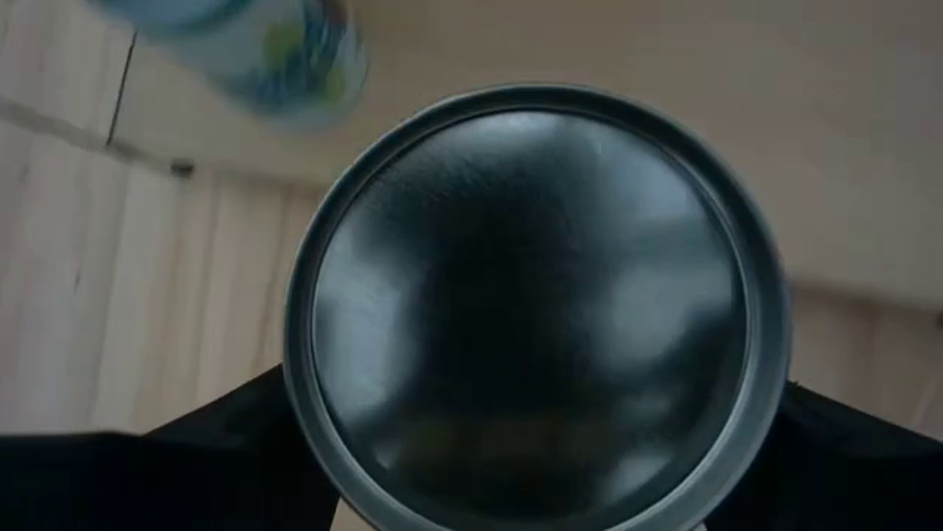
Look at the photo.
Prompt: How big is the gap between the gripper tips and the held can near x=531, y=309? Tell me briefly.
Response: The gap from the gripper tips to the held can near x=531, y=309 is around 0.040 meters.

